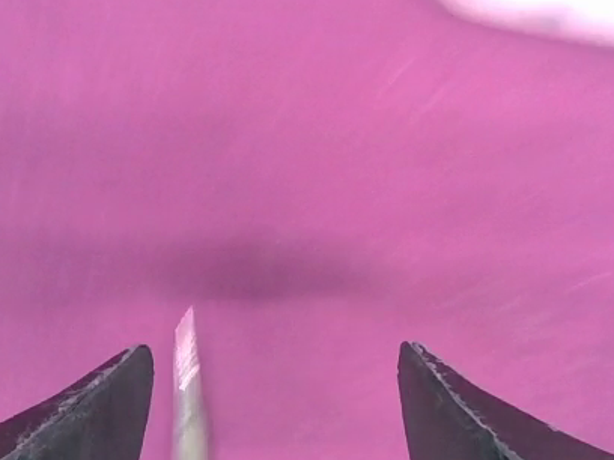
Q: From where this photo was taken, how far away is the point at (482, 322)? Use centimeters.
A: 23.9 cm.
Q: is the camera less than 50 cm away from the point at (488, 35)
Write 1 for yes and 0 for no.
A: 1
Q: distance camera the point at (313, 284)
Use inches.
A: Roughly 9.0 in.
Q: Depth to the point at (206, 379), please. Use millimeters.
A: Depth: 229 mm.
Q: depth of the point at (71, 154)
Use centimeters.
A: The camera is 20.9 cm from the point at (71, 154).
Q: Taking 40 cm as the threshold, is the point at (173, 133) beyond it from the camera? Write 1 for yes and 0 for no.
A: 0
